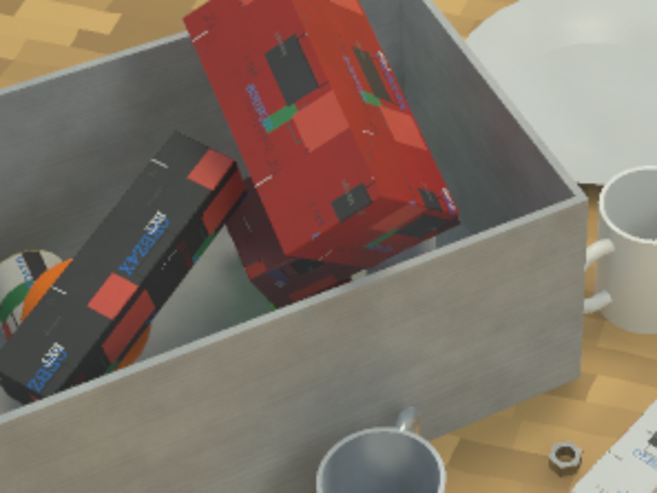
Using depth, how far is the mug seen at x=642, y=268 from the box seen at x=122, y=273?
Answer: About 0.34 m.
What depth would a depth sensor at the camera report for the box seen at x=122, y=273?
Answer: About 1.07 m.
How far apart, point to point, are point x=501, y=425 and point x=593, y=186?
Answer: About 0.23 m.
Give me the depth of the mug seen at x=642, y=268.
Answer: About 1.19 m.
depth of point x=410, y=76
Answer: About 1.31 m.
